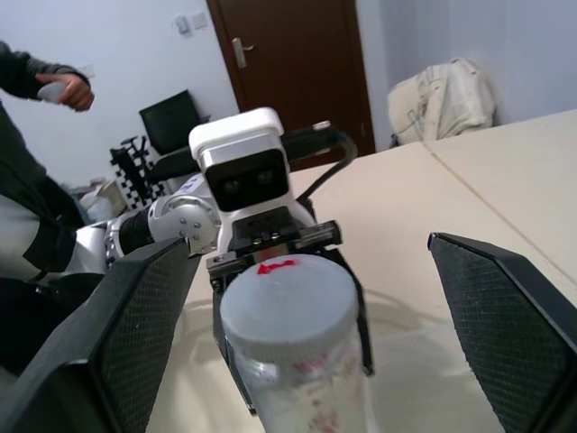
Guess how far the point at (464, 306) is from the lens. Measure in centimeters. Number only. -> 8.5
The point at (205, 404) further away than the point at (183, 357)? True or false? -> false
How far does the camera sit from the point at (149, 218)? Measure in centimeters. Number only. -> 29.9
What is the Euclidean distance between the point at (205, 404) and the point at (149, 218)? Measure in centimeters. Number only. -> 17.1
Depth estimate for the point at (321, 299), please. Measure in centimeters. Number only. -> 11.2
